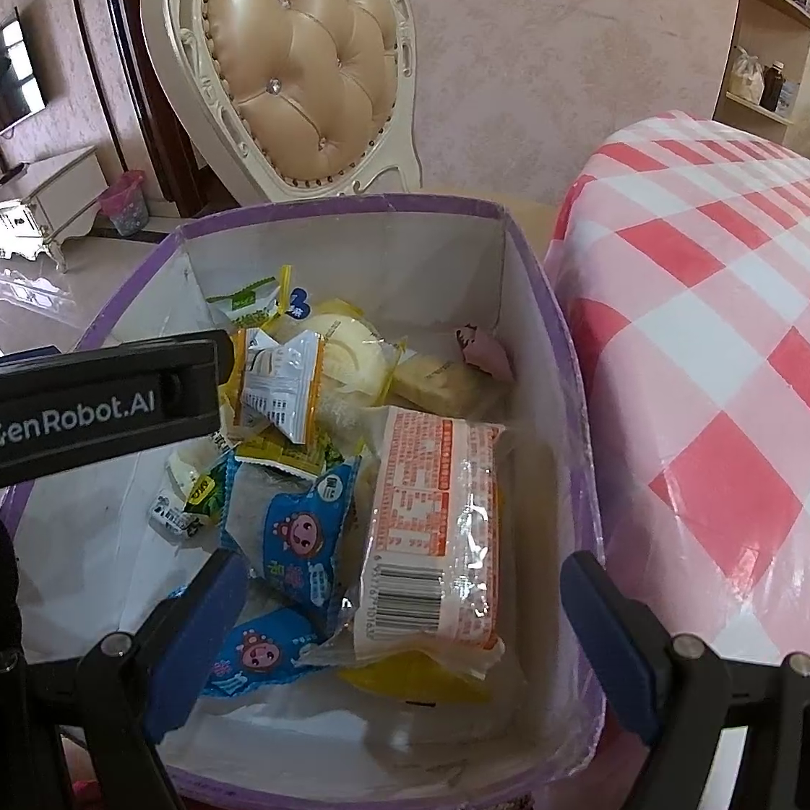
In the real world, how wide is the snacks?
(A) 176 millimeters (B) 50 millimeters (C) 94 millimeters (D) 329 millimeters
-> B
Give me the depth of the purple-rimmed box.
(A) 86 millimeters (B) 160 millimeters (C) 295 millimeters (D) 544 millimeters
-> B
